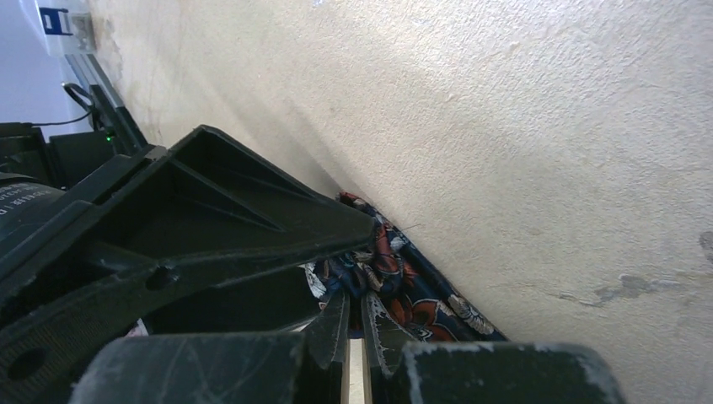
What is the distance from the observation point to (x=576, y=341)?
0.366 ft

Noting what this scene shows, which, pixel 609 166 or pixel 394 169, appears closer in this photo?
pixel 609 166

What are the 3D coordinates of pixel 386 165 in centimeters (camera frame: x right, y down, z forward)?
(1.2, -1.5, 15.1)

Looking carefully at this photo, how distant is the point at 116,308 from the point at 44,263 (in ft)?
0.07

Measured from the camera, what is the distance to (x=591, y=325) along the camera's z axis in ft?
0.35

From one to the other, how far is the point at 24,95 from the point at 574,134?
809 millimetres

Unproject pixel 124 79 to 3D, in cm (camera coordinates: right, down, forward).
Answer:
(-24.5, -12.9, 38.9)

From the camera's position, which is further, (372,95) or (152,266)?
(372,95)

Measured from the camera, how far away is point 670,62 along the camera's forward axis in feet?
0.26

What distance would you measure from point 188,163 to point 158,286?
0.171ft

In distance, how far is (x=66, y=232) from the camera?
101mm

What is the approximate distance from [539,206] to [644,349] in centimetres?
4.8

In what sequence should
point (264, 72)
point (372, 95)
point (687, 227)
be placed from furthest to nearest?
point (264, 72) → point (372, 95) → point (687, 227)

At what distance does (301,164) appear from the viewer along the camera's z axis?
19.4 centimetres

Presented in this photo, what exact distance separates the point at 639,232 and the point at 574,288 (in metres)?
0.03

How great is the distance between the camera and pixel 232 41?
212mm

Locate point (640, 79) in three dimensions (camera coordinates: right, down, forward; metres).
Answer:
(0.067, -0.029, 0.084)

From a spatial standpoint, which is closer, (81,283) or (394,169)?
(81,283)

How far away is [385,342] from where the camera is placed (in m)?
0.09

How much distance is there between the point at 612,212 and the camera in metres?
0.10

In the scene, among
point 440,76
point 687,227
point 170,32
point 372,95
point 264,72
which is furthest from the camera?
point 170,32

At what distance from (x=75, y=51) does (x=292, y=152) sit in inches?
15.74

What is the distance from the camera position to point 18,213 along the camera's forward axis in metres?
0.12
